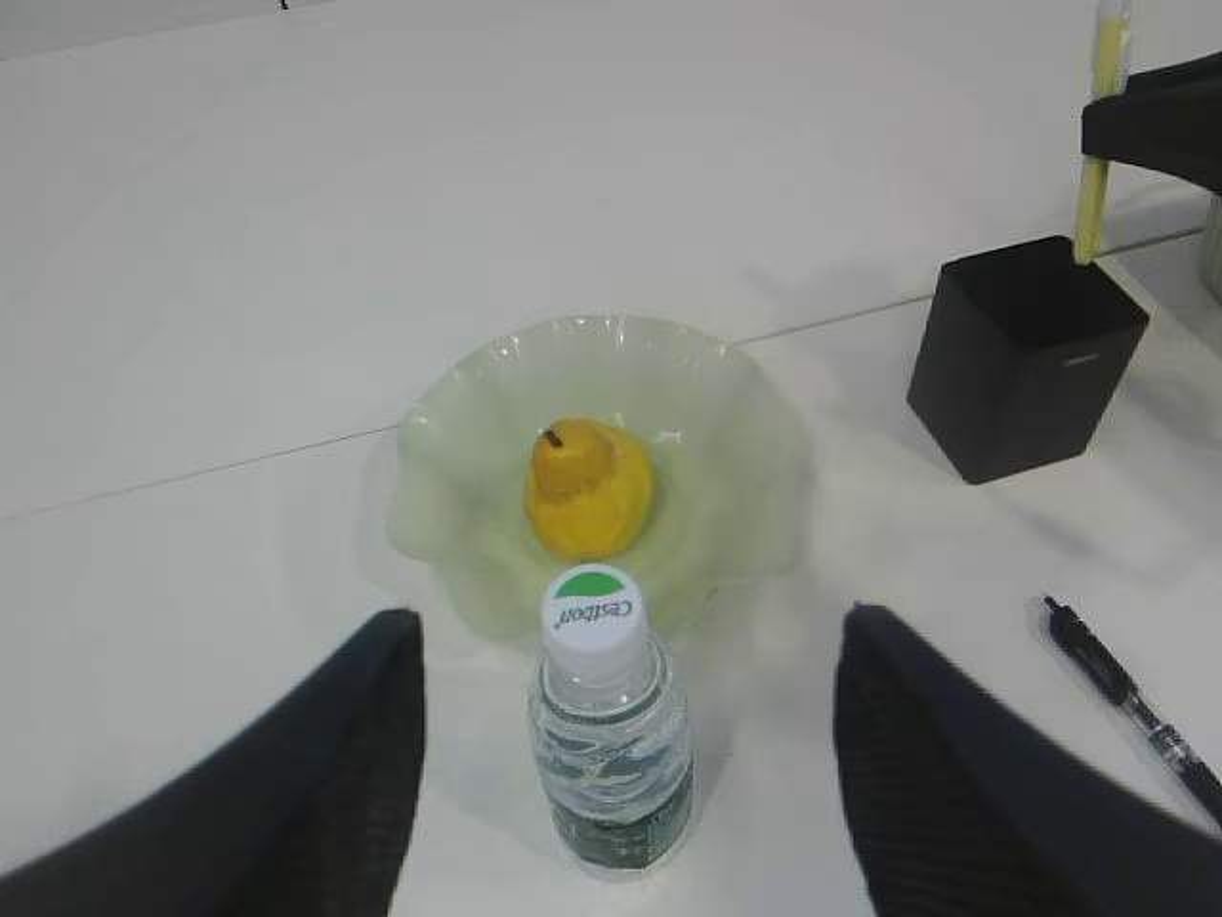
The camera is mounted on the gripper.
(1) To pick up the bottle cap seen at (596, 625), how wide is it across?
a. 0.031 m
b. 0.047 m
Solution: a
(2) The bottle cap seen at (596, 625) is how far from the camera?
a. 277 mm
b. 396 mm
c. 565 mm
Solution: a
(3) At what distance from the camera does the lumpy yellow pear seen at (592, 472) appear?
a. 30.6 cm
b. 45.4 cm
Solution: b
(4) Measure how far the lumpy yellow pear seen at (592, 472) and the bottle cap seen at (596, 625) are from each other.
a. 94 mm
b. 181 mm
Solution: b
